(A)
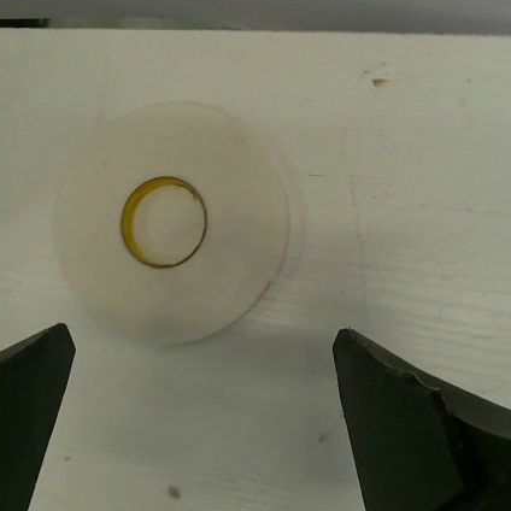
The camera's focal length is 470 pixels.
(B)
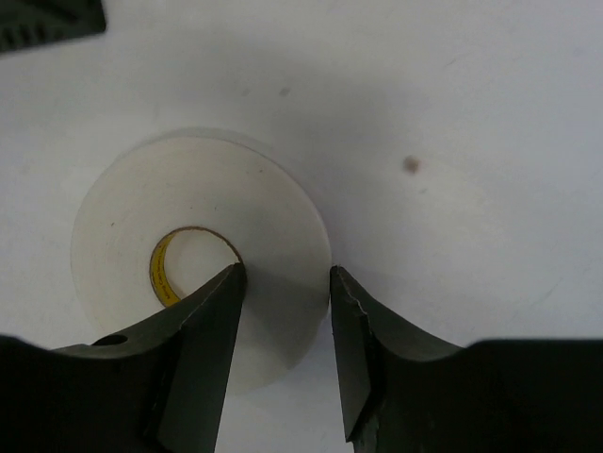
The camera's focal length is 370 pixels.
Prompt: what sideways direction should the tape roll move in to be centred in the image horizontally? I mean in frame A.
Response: right

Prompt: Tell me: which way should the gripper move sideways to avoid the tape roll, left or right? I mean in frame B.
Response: right

